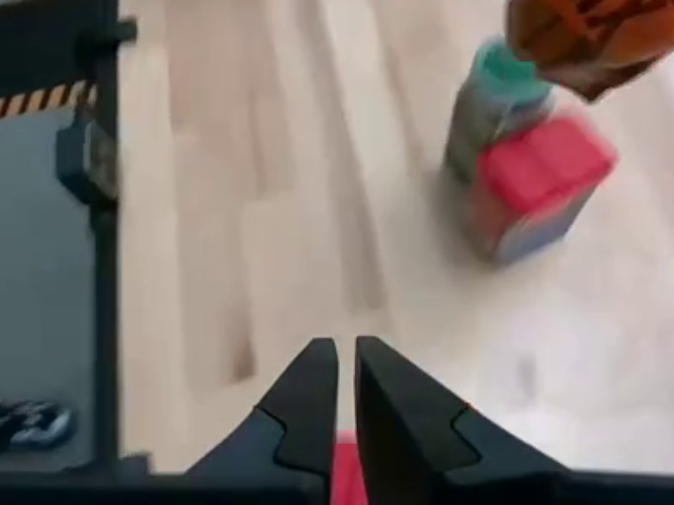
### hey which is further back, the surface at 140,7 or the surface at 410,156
surface at 140,7

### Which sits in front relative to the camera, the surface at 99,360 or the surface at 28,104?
surface at 99,360

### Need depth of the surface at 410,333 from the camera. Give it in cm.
36.0

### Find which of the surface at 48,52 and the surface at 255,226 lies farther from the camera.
surface at 48,52

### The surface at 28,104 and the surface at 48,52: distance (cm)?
20.2

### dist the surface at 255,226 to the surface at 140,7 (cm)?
26.1

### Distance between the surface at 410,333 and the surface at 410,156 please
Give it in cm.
13.4

